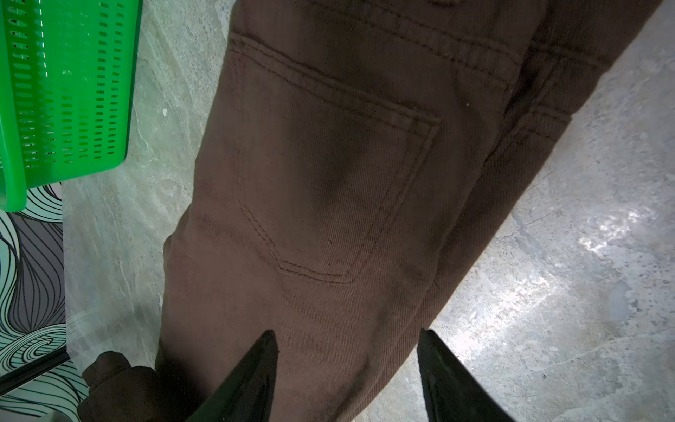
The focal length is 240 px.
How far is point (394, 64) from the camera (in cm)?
11.1
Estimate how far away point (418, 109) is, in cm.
11.1
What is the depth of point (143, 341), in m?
0.39
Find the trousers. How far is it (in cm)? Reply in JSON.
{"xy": [390, 117], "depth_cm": 11.5}
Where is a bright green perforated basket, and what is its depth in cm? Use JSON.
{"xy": [69, 43], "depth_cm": 19.7}
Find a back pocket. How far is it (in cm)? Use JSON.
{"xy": [334, 147], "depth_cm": 12.8}
